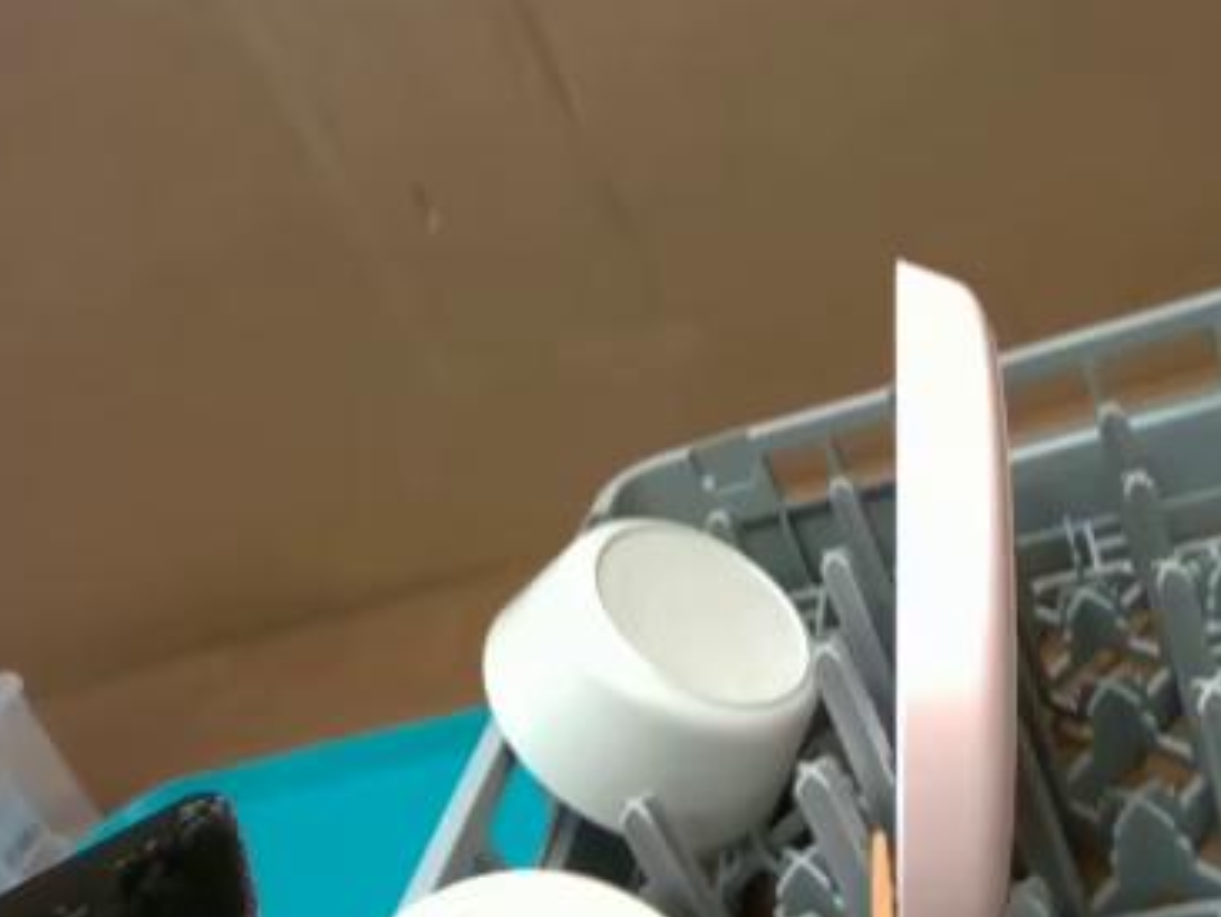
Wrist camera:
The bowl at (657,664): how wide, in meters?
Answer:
0.108 meters.
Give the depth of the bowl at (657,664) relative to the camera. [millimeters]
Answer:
334 millimeters.
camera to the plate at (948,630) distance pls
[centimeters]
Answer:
19.8 centimeters.
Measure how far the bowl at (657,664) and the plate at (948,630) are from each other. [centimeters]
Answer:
15.5 centimeters.
